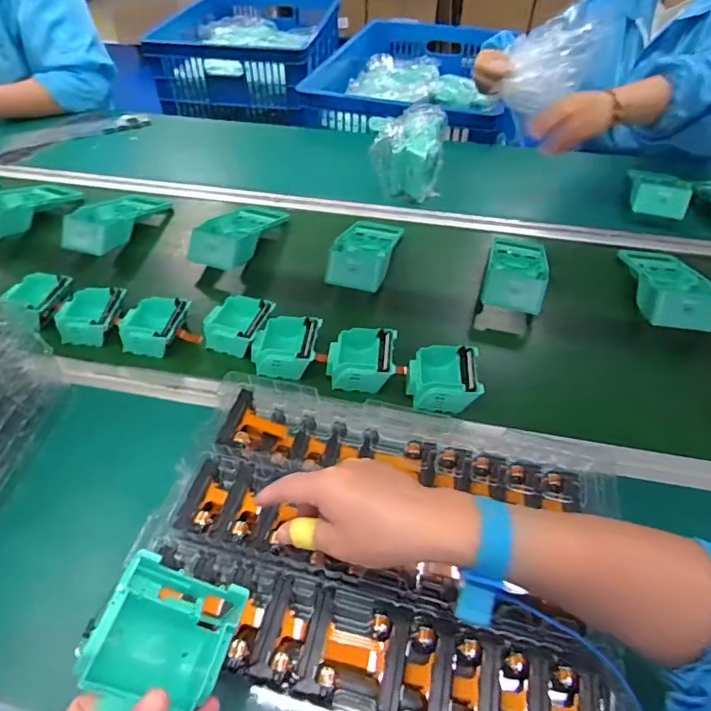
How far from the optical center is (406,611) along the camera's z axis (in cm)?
36.3

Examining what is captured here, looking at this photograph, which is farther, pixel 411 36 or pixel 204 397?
pixel 411 36

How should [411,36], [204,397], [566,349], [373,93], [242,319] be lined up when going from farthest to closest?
[411,36] > [373,93] > [566,349] > [242,319] > [204,397]

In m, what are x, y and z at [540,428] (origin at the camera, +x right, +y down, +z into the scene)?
(0.319, 0.128, 0.850)

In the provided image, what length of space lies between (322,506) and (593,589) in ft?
0.58

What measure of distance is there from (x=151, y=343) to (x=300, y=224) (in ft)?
1.27

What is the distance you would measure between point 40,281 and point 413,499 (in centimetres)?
60.8

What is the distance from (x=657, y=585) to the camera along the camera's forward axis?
291 mm

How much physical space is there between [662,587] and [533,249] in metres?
0.61

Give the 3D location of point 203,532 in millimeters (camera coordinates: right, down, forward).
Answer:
(-127, 147, 399)

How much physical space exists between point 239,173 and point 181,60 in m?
0.71

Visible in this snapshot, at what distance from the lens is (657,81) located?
0.85 meters

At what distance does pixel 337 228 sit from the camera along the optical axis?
0.88m

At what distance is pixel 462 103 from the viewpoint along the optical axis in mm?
1567

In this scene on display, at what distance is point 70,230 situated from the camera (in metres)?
0.75

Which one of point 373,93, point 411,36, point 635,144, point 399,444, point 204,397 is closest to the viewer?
point 399,444

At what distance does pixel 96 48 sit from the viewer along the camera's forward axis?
1208 millimetres

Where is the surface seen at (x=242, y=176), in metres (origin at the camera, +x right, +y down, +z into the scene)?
(-0.251, -0.396, 1.096)

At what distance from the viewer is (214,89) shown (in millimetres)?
1571

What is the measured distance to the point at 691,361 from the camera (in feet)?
2.29

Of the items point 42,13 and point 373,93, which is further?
point 373,93

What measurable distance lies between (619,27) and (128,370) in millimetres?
1301

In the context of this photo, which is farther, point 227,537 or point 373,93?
point 373,93
